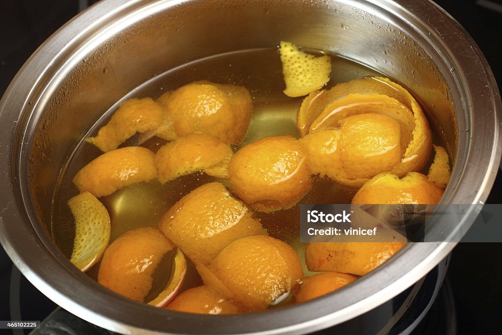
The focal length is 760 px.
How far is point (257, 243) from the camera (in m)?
0.36
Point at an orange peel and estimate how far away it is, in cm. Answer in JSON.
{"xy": [375, 104], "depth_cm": 40.5}
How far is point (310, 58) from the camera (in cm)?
46.2
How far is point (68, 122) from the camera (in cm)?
43.4
